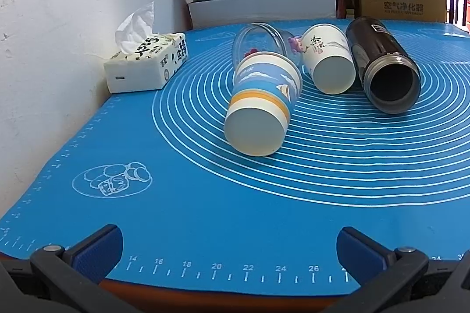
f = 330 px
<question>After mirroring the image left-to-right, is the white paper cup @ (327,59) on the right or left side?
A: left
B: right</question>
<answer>A</answer>
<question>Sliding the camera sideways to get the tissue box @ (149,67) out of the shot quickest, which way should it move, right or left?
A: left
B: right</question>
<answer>B</answer>
